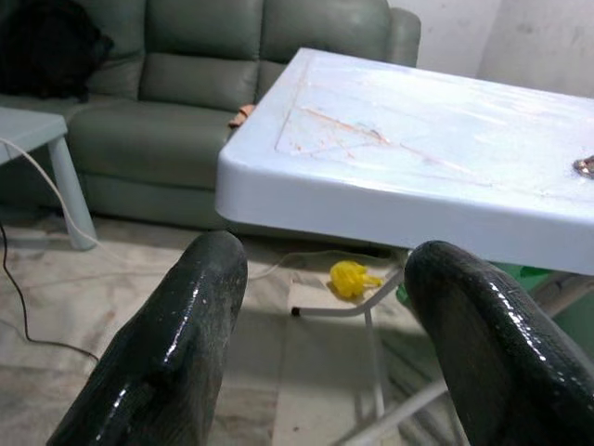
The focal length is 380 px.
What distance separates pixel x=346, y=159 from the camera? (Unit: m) About 0.282 meters.
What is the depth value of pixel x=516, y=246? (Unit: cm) Pixel x=516, y=246 sits about 25.8 centimeters away.
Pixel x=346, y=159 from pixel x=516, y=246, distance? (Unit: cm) Approximately 13.2 centimeters.
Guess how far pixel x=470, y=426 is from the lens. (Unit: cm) Roughly 7.3 centimeters.
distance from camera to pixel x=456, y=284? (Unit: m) 0.079 meters.
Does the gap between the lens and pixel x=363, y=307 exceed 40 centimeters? Yes
